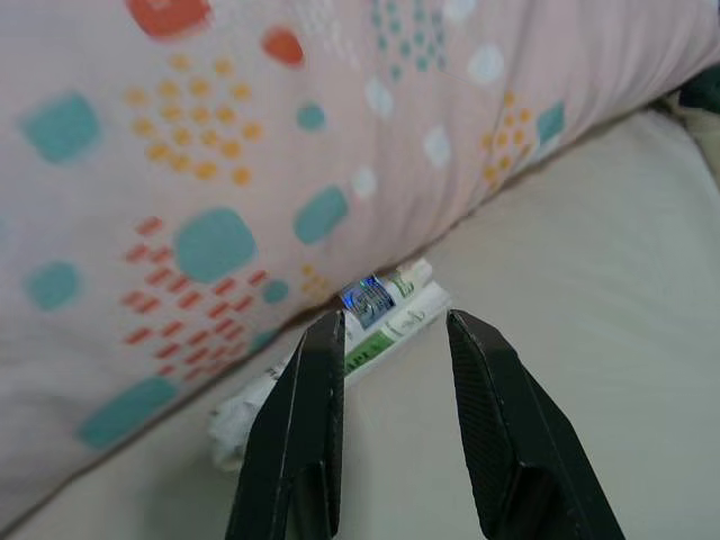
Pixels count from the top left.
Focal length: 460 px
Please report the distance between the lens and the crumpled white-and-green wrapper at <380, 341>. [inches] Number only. 9.7
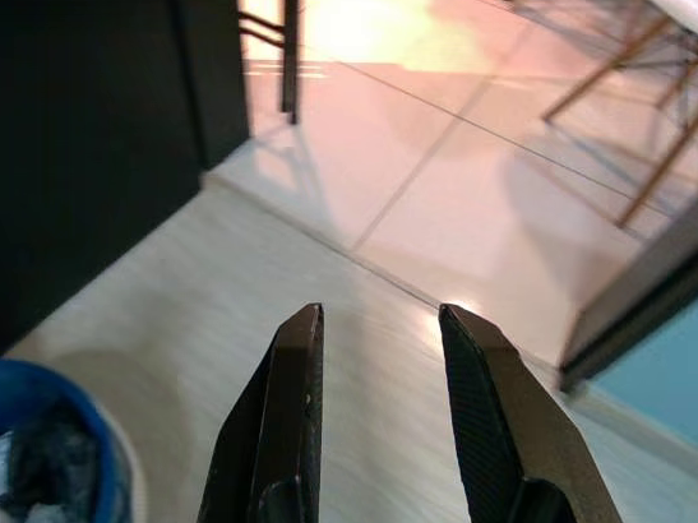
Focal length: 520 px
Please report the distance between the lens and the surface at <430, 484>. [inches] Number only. 30.5
